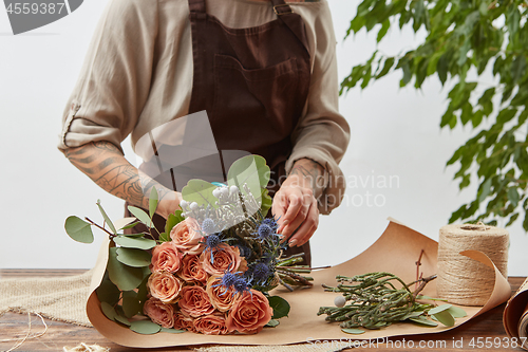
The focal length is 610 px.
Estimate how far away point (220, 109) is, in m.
1.314
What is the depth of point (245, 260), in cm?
100.6
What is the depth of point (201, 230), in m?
0.994
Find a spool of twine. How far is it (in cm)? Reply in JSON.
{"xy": [468, 270], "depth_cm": 112.0}
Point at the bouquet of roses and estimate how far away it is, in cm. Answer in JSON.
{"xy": [200, 259], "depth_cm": 100.4}
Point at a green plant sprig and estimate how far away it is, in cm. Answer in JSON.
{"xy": [375, 300], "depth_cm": 105.7}
